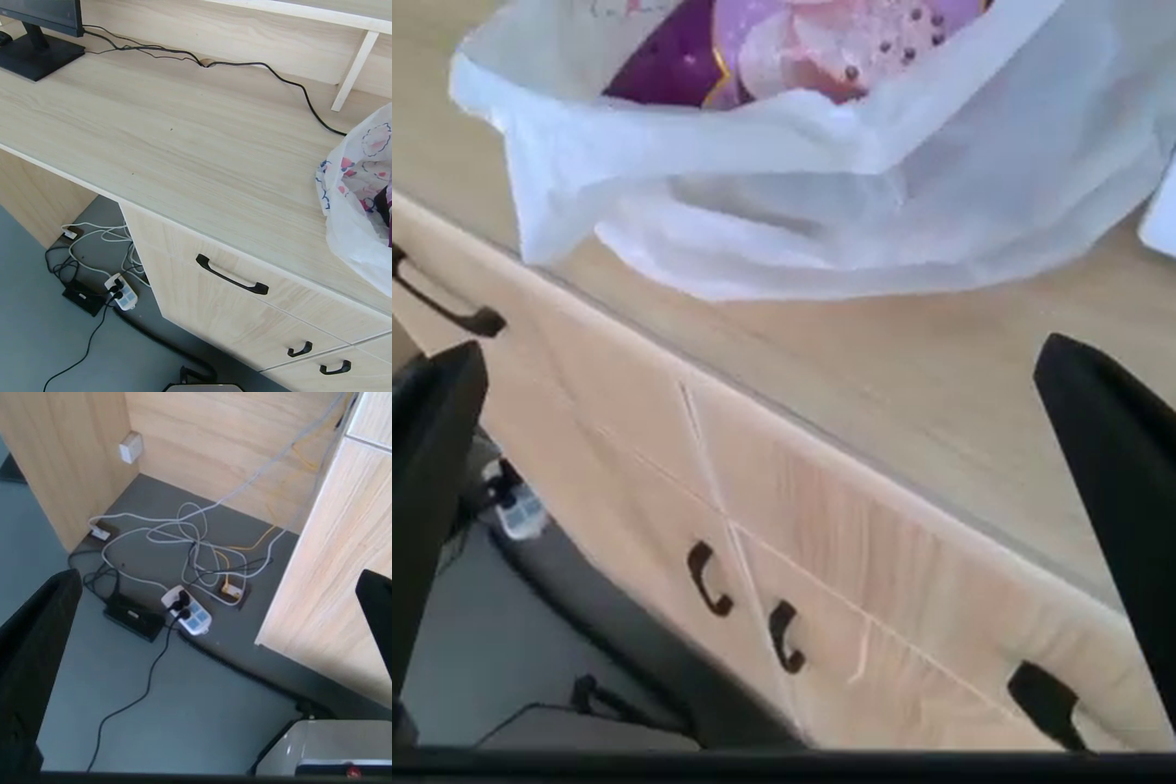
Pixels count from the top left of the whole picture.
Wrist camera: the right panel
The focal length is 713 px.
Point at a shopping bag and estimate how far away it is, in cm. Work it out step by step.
Position in the image: (893, 177)
Opposite edges: (505, 150), (1172, 150)
Size in the image = 1172 - 505 = 667 px
Physical size: about 21.9 cm
Distance from the camera = focal length * physical size / size in the image = 713 * 21.9 / 667 = 23.4 cm
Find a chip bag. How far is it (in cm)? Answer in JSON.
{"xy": [761, 44], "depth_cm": 21.3}
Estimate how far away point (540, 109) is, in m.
0.22
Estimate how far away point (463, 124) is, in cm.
40.9
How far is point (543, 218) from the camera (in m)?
0.23
